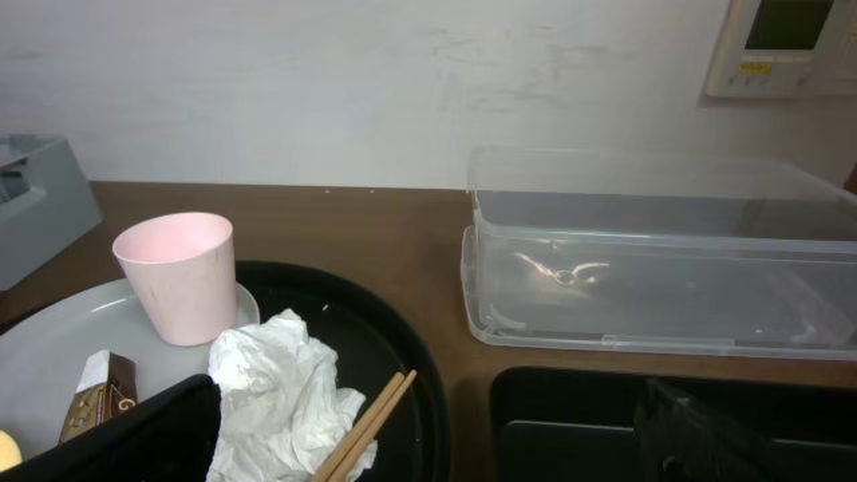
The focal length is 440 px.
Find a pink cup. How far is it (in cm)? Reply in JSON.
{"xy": [182, 288], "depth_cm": 29.6}
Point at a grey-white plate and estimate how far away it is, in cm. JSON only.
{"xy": [97, 322], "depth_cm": 35.2}
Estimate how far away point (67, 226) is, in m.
0.48
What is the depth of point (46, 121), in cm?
60.1
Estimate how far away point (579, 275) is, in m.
0.32
